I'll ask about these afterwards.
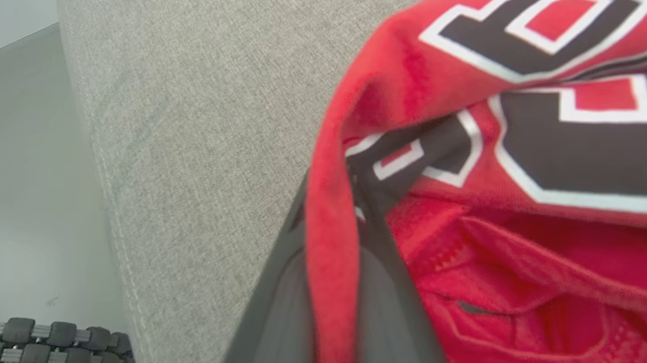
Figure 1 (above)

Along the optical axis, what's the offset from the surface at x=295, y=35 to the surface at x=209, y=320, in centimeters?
About -4.8 centimeters.
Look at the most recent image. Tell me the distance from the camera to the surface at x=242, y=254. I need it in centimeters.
The depth is 15.0 centimeters.
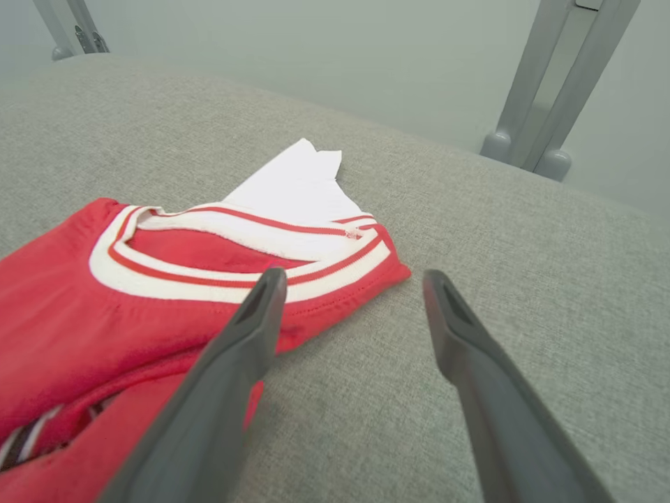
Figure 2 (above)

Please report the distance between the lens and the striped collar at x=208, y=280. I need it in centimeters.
Estimated at 15.0 centimeters.
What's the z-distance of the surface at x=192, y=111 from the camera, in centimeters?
Its depth is about 30.6 centimeters.
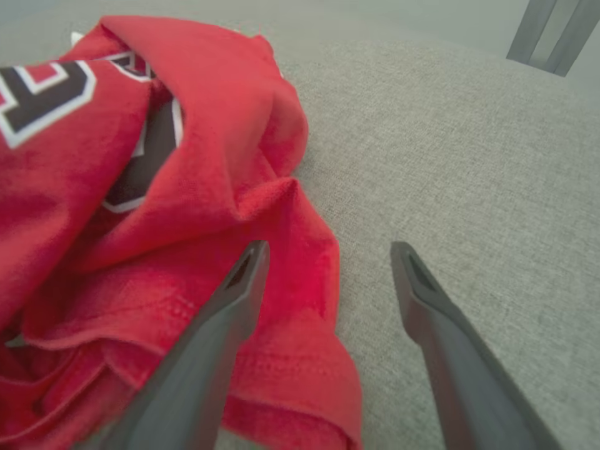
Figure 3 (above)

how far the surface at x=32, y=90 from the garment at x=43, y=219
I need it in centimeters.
Roughly 3.6 centimeters.
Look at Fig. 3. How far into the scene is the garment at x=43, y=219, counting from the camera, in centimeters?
About 8.7 centimeters.
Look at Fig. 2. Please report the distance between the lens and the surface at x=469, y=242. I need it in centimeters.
About 20.4 centimeters from the camera.
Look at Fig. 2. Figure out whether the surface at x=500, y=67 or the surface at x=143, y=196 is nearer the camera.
It's the surface at x=143, y=196.
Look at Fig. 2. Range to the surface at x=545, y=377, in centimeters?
About 15.1 centimeters from the camera.
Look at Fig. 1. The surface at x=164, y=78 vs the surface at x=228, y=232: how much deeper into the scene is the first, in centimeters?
5.0 centimeters farther.
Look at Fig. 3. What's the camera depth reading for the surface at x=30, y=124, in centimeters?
I'd say 8.3 centimeters.
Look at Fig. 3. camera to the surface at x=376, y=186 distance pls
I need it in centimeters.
Roughly 15.6 centimeters.
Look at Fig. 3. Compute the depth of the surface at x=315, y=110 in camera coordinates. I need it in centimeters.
The depth is 19.7 centimeters.
